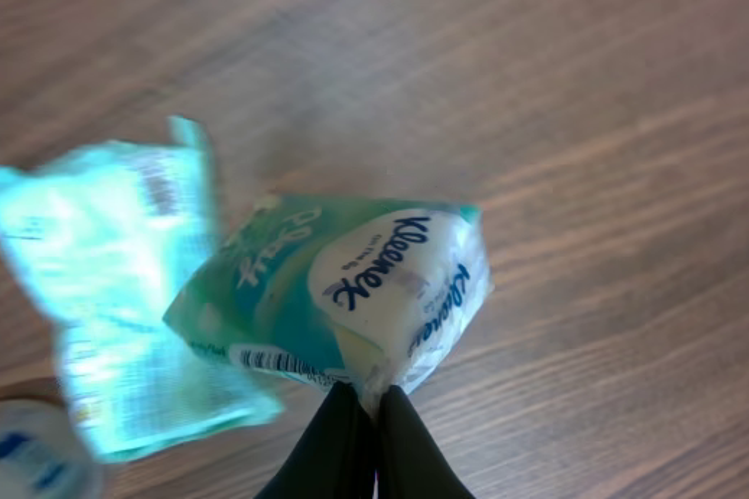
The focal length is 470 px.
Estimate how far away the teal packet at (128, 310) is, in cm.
18.5
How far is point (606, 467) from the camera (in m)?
0.23
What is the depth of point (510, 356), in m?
0.22
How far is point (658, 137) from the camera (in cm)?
20.9
